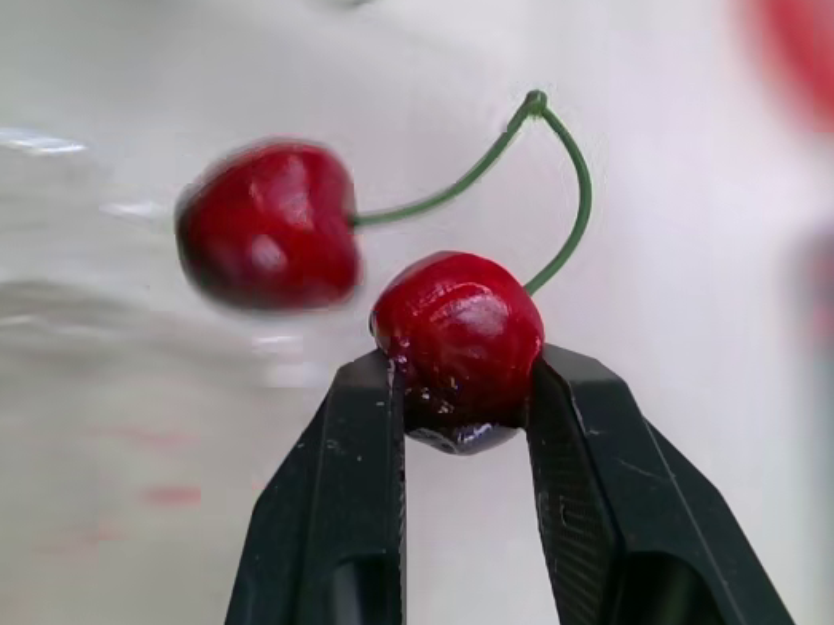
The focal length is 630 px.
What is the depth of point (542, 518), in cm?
8.4
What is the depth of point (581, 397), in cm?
7.5
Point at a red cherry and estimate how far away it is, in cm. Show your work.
Location: (262, 230)
Endpoints: (176, 235), (347, 220)
Apparent size = √((347 − 176)² + (235 − 220)²) = 172 px
Physical size ≈ 2.6 cm
Distance from the camera = focal length × physical size / apparent size = 630 × 2.6 / 172 = 9.5 cm
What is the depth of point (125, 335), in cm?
21.2
